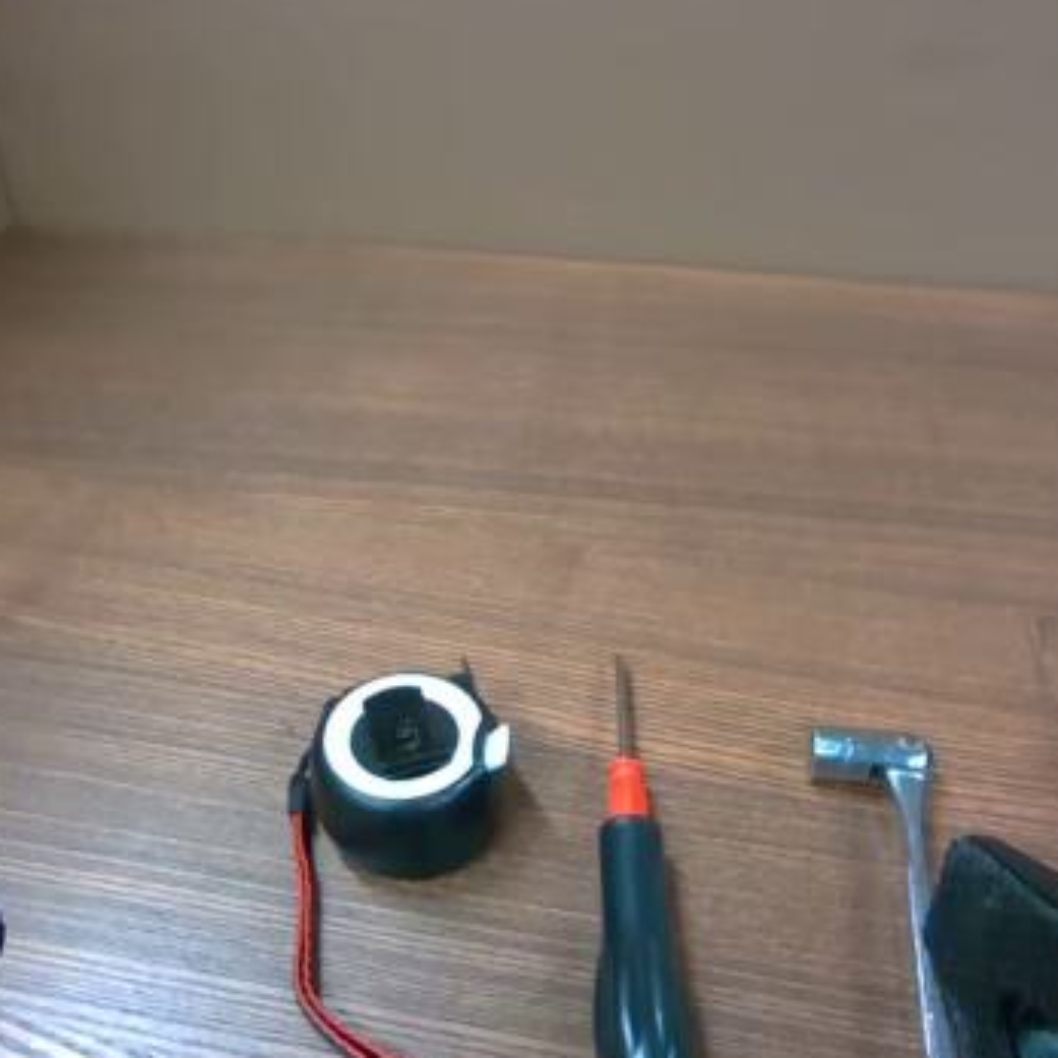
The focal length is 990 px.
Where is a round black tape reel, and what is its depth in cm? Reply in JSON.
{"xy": [413, 742], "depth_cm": 27.2}
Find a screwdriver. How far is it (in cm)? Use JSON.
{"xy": [641, 1022], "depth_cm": 22.2}
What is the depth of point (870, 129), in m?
0.528
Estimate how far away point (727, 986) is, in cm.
24.7
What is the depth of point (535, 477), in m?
0.429
